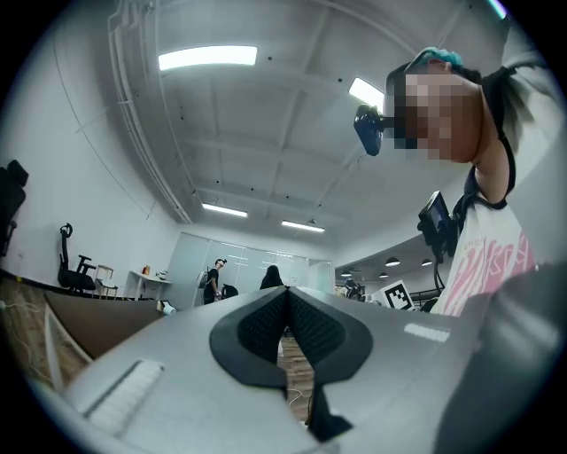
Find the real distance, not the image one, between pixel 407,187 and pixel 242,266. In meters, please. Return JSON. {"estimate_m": 4.90}
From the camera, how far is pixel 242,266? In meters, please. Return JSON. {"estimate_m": 3.84}
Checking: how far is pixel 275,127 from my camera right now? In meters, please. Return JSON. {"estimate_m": 2.29}
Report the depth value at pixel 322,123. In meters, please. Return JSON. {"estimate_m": 2.11}
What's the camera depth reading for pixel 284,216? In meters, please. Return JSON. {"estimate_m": 4.67}
